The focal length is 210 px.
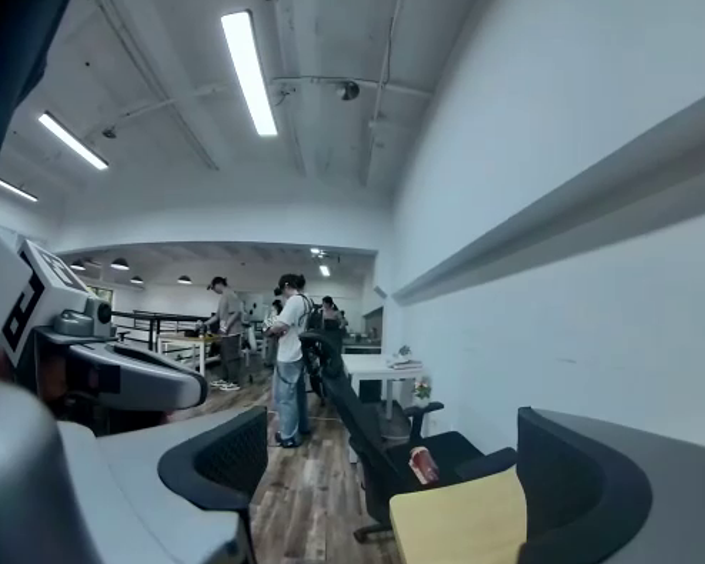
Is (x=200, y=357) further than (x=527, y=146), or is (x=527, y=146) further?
(x=200, y=357)

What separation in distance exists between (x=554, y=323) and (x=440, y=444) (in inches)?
32.28

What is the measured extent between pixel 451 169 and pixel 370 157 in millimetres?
1628

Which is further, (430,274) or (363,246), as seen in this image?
(363,246)

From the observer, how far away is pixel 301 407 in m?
1.772

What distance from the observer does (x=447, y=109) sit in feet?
4.081

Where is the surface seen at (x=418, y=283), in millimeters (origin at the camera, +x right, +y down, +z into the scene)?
(595, 8, 1888)

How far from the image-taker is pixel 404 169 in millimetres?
2476

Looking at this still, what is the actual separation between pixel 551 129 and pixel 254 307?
564.9cm

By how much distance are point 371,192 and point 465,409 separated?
2.981m

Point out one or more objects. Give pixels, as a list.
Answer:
- table (461, 554)

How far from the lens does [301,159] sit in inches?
108.61

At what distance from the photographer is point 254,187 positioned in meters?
3.032

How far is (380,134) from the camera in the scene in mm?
2179

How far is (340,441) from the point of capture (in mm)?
1634

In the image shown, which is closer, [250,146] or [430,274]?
[430,274]

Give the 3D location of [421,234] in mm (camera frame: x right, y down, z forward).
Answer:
(544, -386, 1661)

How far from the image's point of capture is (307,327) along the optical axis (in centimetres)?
172.7
